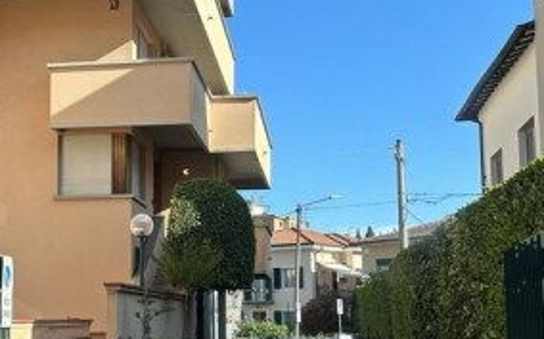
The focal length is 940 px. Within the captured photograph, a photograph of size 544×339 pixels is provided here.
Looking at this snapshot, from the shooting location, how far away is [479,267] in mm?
11269

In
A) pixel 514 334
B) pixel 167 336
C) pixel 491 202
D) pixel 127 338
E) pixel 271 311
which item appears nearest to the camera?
pixel 514 334

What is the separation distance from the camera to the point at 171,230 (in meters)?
20.9

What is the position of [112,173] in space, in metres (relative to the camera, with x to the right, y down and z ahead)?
(-3.32, 0.07, 19.28)

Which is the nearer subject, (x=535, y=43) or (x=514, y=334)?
(x=514, y=334)

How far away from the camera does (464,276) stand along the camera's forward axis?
40.9 ft

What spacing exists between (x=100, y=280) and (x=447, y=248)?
762 cm

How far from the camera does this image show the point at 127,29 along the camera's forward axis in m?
19.6

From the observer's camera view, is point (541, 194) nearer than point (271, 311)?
Yes

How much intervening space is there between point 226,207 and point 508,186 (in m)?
13.0

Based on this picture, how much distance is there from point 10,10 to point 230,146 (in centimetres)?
726

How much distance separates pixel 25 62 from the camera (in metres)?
19.7

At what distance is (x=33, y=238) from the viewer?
745 inches

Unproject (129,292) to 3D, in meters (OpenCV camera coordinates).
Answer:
(-2.70, 2.32, 17.56)

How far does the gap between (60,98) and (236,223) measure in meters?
5.70

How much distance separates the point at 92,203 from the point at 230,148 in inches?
257

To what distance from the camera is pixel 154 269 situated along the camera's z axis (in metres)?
21.4

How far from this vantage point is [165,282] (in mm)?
22183

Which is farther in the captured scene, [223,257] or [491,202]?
[223,257]

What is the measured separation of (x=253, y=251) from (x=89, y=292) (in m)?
6.10

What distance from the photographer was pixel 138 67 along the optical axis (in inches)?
749

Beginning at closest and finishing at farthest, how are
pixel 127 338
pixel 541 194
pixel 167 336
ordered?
1. pixel 541 194
2. pixel 127 338
3. pixel 167 336

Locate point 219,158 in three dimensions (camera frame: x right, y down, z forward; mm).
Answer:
(-1485, -318, 26281)
